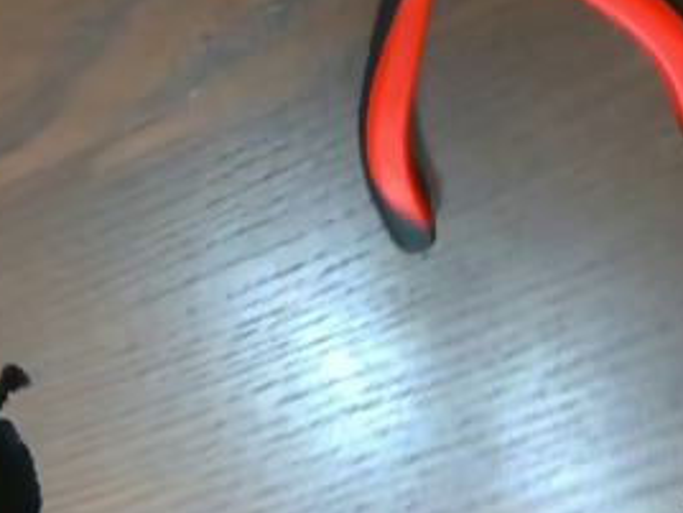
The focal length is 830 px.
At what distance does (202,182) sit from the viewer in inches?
8.21

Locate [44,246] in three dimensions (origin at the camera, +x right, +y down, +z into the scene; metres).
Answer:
(-0.079, -0.003, 0.221)

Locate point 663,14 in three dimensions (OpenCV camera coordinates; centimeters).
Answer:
(6.7, -5.0, 16.7)

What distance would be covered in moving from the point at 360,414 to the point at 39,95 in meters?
0.120

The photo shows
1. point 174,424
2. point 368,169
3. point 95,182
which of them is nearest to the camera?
point 368,169

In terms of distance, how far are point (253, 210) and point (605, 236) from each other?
8.8 cm

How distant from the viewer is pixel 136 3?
0.189 metres

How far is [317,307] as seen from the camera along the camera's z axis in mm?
222

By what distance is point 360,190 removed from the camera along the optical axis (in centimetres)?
20.5

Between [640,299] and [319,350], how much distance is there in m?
0.085

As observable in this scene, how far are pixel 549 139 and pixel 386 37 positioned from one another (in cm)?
4.8

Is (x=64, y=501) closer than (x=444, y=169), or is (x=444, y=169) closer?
(x=444, y=169)

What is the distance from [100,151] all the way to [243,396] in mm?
79

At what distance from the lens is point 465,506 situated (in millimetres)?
248

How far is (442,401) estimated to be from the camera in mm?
232

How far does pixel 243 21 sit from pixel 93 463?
14.2cm

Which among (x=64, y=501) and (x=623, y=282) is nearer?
(x=623, y=282)

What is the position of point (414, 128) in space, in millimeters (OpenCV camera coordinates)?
(17, -31, 197)

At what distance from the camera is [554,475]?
0.239m

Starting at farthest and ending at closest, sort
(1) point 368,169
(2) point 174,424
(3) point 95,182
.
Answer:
(2) point 174,424 > (3) point 95,182 > (1) point 368,169

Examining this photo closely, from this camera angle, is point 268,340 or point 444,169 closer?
point 444,169

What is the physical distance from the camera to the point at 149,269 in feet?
0.727

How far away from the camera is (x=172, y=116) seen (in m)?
0.201
